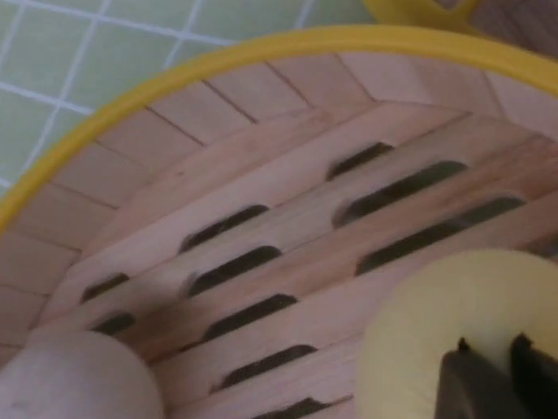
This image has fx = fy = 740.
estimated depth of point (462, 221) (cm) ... 20
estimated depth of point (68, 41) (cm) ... 32
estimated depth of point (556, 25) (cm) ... 21
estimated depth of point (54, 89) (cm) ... 32
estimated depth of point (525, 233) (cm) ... 19
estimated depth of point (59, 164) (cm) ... 22
